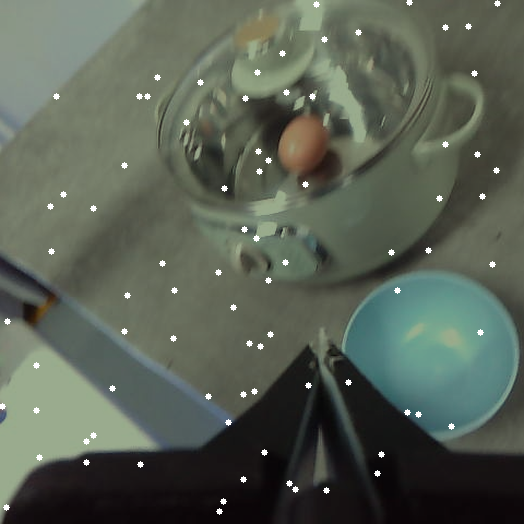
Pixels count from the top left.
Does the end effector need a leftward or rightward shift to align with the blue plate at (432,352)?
right
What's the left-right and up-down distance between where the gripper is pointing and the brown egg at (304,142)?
15 millimetres to the left; 12 millimetres up
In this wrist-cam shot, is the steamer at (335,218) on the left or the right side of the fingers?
right
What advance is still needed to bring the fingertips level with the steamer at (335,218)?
roughly 227 millimetres
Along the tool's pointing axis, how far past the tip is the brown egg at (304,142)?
roughly 331 millimetres
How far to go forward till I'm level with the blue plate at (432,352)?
roughly 217 millimetres
